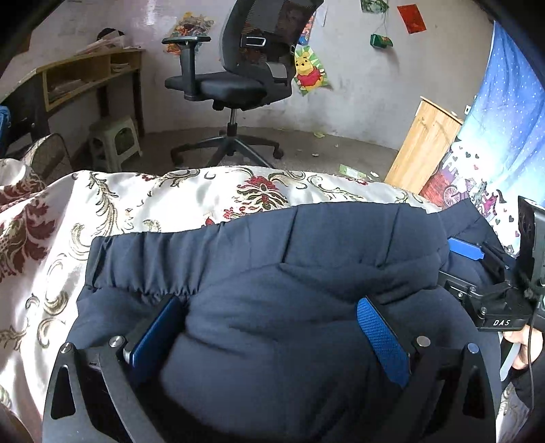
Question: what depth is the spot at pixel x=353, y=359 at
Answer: ~8.4 centimetres

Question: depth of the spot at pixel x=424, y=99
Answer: ~82.2 centimetres

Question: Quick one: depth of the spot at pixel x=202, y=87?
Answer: ~60.1 centimetres

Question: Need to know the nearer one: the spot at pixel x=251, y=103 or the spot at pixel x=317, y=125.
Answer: The spot at pixel x=251, y=103

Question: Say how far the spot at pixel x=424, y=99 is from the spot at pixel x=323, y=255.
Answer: ~146.2 centimetres

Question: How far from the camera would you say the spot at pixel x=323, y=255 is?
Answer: ~12.5 centimetres

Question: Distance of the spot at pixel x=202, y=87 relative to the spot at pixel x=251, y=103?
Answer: ~20.5 centimetres

